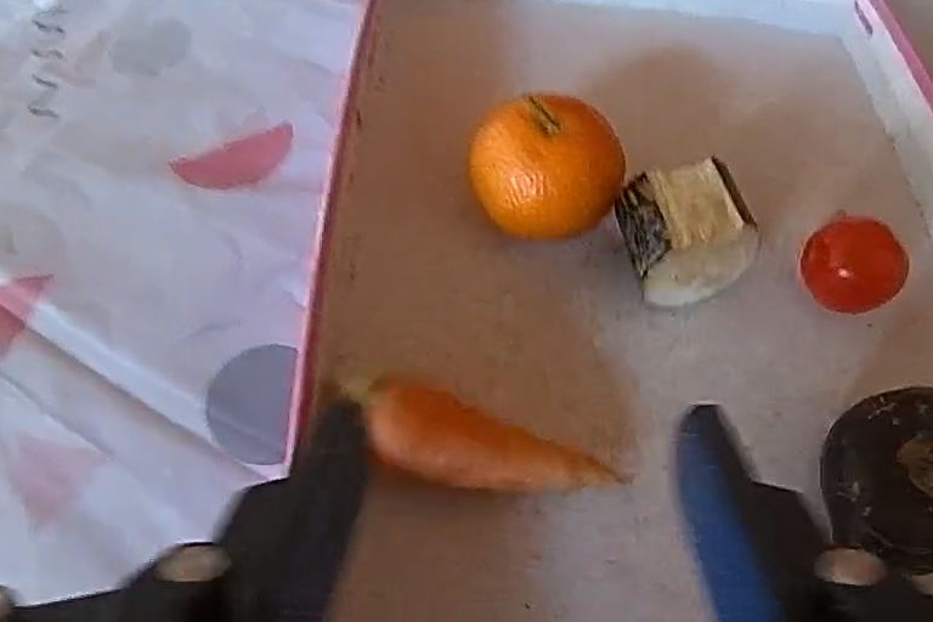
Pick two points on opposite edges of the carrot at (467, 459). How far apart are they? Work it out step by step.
Actual size ≈ 1.7 cm
Opposite edges: (456, 488), (488, 411)
Apparent size = √((488 - 456)² + (488 - 411)²) = 83 px
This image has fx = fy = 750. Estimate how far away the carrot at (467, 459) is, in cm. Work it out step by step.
Distance = focal length × actual size / apparent size = 750 × 1.7 / 83 = 15.4 cm
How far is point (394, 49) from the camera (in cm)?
24.3
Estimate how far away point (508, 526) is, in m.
0.155
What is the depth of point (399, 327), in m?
0.181
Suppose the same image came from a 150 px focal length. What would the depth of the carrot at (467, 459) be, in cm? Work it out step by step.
Distance = focal length × actual size / apparent size = 150 × 1.7 / 83 = 3.1 cm
